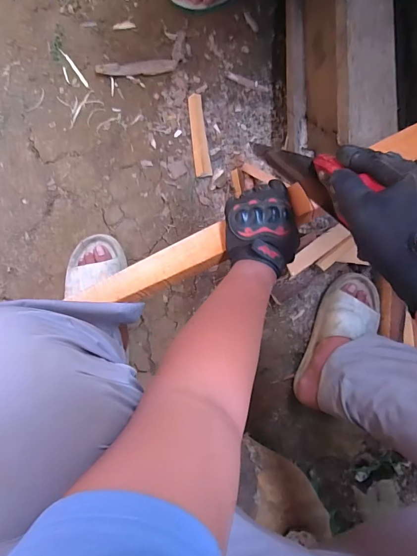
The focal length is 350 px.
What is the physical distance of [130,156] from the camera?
76.1 cm

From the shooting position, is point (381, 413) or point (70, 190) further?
point (70, 190)

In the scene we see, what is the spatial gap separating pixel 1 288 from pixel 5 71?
45.9cm

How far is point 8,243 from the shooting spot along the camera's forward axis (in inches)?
28.81

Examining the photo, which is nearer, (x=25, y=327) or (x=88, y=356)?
(x=25, y=327)

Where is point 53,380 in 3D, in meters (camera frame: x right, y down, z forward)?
(-0.094, 0.062, 0.213)

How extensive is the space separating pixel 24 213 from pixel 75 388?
63.3cm

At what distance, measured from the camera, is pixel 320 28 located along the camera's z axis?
0.672 m

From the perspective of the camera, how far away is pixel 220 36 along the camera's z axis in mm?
781

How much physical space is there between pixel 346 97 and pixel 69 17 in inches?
24.25

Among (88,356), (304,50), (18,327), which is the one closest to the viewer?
(18,327)

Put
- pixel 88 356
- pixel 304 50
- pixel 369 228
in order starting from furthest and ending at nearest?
pixel 304 50, pixel 369 228, pixel 88 356

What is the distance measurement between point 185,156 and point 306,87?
28.1cm

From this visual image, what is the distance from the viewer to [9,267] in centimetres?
72.5

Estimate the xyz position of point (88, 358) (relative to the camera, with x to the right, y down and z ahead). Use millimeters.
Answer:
(-90, 60, 263)

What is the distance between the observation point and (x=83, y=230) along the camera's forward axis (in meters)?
0.741

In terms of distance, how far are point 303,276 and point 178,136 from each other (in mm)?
409

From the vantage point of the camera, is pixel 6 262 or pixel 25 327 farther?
pixel 6 262

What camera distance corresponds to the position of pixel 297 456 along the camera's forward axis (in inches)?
29.78

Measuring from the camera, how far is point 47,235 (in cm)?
73.9

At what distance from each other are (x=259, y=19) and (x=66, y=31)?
42.5 centimetres

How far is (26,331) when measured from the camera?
231 mm

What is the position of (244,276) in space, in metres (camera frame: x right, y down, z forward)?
(0.043, -0.002, 0.416)
